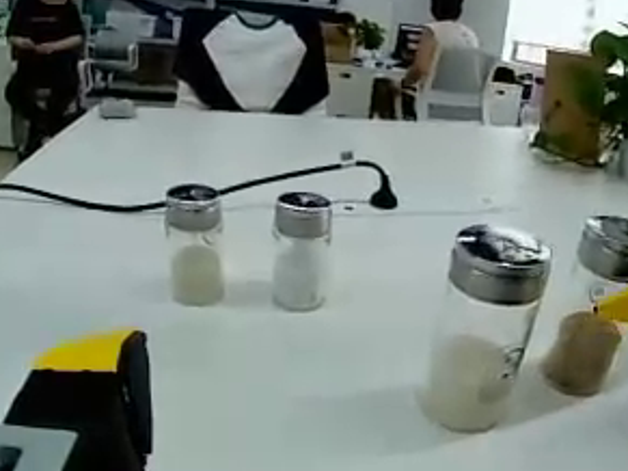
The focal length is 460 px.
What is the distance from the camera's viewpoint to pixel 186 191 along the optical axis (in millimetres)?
341

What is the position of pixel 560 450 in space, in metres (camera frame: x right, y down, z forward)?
(0.138, 0.140, 0.226)

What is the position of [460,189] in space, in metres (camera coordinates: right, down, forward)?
(0.227, -0.069, 0.677)

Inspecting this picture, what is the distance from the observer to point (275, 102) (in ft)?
4.057

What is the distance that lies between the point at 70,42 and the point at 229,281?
9.665 feet

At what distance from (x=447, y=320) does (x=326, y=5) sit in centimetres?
488.9

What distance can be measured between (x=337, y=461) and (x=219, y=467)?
6.4cm

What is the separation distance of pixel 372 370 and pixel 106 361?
9.25 inches

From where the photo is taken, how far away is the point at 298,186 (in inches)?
24.84

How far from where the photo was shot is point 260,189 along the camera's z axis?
1.994 ft

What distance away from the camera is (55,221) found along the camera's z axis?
0.446m

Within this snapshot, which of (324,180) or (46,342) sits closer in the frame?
(46,342)

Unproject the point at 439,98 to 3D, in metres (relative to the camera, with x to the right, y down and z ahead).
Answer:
(0.714, -0.781, 2.445)

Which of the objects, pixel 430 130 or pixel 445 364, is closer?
pixel 445 364

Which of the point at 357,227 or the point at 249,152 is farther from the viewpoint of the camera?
the point at 249,152

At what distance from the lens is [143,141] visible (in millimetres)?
757

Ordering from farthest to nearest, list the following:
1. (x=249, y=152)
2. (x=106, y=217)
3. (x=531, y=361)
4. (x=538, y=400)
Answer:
1. (x=249, y=152)
2. (x=106, y=217)
3. (x=531, y=361)
4. (x=538, y=400)

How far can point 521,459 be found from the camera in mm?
226

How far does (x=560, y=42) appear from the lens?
2.944 metres

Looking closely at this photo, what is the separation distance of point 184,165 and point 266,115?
0.448m

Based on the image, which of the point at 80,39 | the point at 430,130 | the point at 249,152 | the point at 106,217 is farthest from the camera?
the point at 80,39

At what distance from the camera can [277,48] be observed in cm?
123.6

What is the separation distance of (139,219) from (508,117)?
9.890 ft
